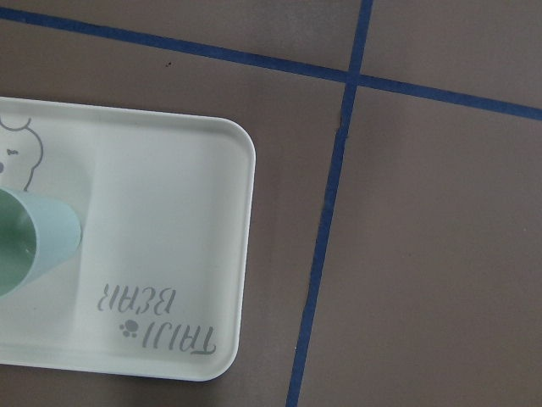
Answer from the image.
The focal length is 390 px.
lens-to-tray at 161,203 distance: 13.4 inches
